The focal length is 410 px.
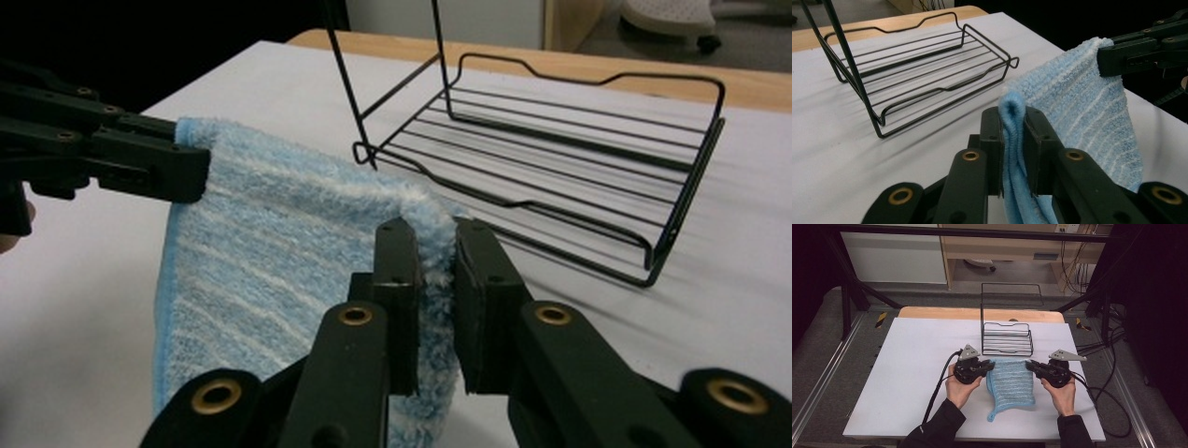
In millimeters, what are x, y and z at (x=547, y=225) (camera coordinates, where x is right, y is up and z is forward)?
(102, 0, 267)

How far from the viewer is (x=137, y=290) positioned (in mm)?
305

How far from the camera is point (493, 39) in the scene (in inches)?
56.68

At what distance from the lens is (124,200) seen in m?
0.398

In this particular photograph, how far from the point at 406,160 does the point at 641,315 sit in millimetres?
197

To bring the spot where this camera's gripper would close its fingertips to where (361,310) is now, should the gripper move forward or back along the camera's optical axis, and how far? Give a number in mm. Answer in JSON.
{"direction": "back", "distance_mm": 40}

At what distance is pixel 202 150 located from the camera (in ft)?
0.530

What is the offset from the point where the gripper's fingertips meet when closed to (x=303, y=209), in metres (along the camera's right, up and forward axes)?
(-0.042, 0.014, 0.034)

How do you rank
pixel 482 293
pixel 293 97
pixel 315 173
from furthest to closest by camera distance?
pixel 293 97
pixel 315 173
pixel 482 293

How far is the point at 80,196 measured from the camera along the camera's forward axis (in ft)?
1.375

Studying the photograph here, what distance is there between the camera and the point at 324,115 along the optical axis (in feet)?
1.422

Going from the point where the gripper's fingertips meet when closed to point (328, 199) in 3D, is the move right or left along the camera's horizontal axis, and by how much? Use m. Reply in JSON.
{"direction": "left", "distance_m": 0.031}

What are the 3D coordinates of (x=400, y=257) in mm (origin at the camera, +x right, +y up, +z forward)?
(1, -7, 88)

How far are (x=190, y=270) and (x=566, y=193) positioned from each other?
23.8cm

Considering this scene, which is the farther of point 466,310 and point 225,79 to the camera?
point 225,79

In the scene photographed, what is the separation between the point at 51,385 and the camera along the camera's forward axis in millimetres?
259

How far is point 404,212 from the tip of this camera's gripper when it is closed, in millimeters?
13

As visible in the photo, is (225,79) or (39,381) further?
(225,79)

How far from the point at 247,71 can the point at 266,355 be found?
51.7cm

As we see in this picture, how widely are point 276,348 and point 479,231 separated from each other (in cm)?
9.3

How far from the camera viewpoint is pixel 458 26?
148.2 cm

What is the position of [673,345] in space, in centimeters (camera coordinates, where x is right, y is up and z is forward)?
(13.8, -6.0, 19.8)

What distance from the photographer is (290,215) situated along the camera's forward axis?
0.496 ft

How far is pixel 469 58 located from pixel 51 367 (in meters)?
0.493

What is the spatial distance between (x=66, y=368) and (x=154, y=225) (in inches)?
5.25

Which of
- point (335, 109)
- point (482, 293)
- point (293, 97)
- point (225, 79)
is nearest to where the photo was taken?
point (482, 293)

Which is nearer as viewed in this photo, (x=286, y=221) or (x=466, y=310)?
(x=466, y=310)
